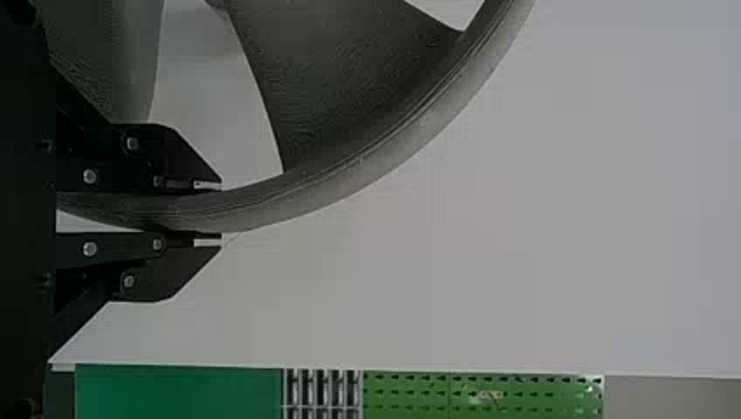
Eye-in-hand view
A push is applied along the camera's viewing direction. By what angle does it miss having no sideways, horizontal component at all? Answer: 3 deg.
